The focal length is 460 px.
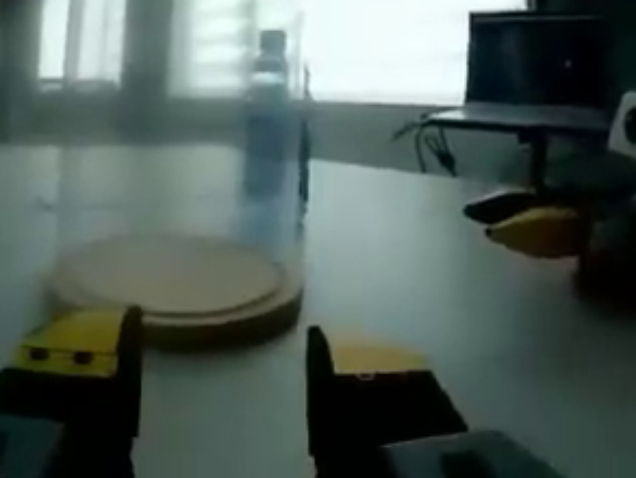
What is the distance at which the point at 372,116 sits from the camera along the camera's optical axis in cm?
153.7

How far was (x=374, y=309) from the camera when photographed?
0.318 m

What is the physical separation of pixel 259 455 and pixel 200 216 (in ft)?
0.494

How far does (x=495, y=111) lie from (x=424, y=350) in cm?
77.1

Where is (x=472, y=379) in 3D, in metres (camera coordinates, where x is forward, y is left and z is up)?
(0.227, -0.082, -0.077)

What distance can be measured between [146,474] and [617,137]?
0.364m

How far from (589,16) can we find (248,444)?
1107 millimetres

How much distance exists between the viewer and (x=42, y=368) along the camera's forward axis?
0.083 m

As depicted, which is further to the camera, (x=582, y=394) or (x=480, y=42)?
(x=480, y=42)

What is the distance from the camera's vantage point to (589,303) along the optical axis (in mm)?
313

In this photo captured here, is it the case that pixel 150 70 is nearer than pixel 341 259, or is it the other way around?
pixel 150 70

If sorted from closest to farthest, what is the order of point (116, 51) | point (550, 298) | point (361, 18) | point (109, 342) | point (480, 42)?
1. point (109, 342)
2. point (116, 51)
3. point (550, 298)
4. point (480, 42)
5. point (361, 18)

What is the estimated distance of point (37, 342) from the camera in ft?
0.306

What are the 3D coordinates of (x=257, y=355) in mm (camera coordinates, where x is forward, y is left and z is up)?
(244, 31, -64)

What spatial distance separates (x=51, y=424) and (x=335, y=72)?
5.573 feet

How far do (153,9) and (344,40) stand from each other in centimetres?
148.8

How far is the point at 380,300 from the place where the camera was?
0.334m

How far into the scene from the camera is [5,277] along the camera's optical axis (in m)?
0.280

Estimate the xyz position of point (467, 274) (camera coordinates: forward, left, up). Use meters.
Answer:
(0.390, -0.131, -0.036)

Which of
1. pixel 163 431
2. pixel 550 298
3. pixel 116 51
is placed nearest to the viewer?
pixel 163 431

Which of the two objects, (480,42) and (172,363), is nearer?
(172,363)

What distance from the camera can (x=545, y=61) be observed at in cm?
93.7

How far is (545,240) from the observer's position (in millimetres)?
236
